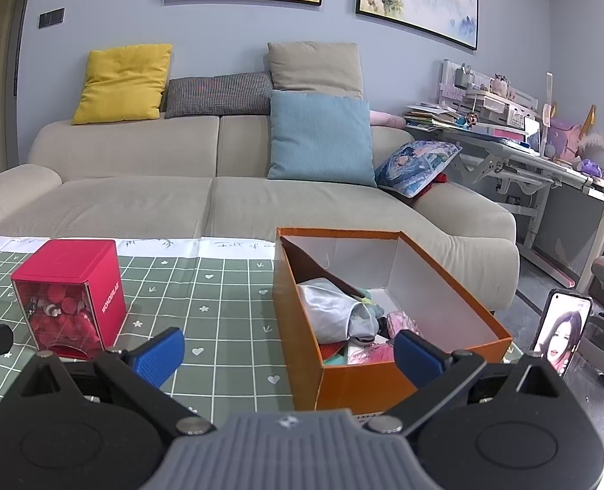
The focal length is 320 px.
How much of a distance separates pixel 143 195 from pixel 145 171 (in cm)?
38.6

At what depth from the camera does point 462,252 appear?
904 mm

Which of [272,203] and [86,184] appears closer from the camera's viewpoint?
[272,203]

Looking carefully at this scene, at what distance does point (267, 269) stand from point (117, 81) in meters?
1.236

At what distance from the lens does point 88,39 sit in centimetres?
112.6

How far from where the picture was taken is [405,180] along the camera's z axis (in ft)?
3.867

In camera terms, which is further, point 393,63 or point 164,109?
point 393,63

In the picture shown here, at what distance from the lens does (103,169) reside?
1190 millimetres

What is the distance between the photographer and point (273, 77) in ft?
4.463

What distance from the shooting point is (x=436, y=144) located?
47.46 inches

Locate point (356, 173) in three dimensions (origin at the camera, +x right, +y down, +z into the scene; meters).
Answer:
(0.218, -0.285, 1.269)

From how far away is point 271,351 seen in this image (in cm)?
39.8

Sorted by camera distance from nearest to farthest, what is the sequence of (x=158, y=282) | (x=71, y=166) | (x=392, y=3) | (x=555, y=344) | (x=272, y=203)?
1. (x=555, y=344)
2. (x=158, y=282)
3. (x=272, y=203)
4. (x=71, y=166)
5. (x=392, y=3)

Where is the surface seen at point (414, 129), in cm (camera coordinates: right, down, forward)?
(56.3, -58.0, 149.1)

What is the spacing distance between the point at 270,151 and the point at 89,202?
2.469 feet

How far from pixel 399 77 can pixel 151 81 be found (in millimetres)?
1226

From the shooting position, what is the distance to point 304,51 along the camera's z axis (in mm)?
1320

